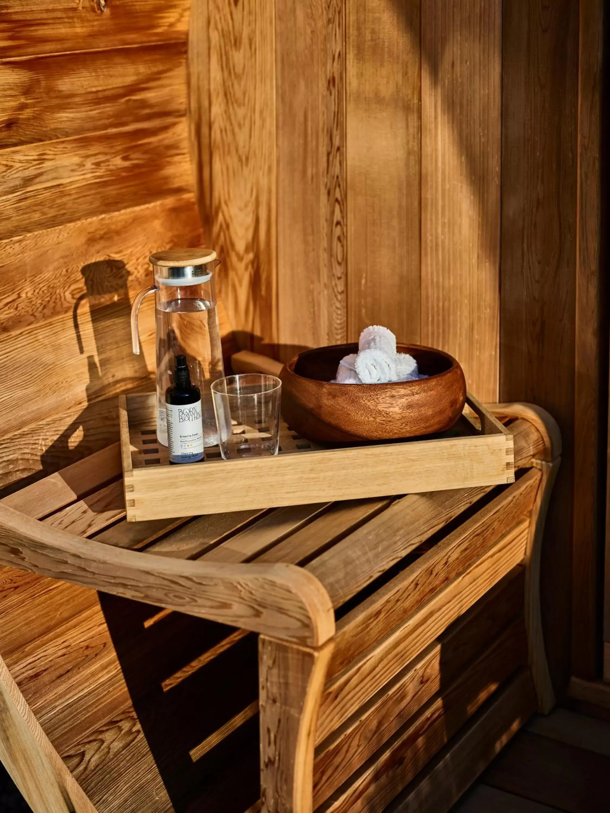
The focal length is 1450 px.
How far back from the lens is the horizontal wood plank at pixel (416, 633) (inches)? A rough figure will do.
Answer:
67 in
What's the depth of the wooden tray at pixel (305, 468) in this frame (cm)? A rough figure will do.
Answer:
169 cm
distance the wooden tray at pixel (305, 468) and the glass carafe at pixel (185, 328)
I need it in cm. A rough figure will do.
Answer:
26 cm
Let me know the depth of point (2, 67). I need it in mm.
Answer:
1819 mm
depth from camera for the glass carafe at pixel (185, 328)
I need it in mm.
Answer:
1814 mm
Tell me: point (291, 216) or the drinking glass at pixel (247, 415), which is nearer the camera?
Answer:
the drinking glass at pixel (247, 415)
